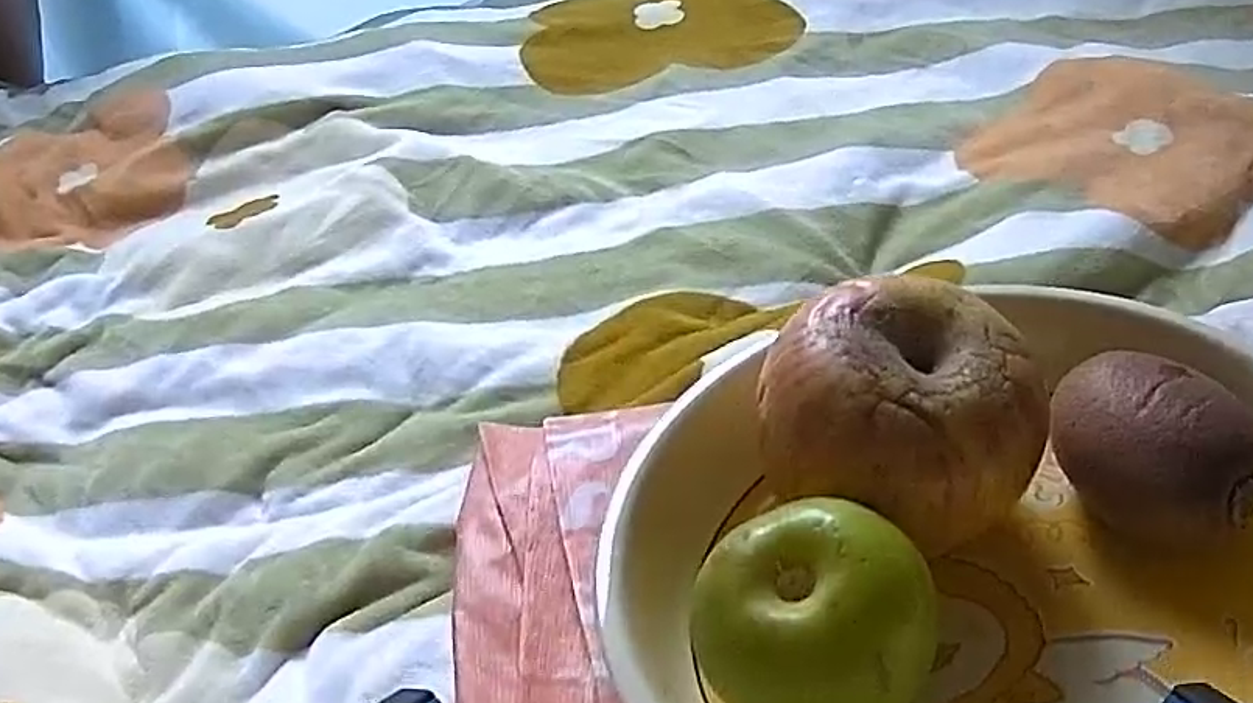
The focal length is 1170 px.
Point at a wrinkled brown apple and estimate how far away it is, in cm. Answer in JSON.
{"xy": [898, 392], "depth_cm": 25.8}
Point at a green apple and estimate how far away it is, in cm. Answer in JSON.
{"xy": [811, 618], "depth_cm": 22.8}
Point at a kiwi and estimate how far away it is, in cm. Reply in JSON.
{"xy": [1166, 456], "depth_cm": 27.6}
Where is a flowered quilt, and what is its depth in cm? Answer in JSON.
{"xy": [42, 442], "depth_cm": 68.1}
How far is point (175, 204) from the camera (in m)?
0.890
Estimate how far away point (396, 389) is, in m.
0.695
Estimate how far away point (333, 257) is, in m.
0.800
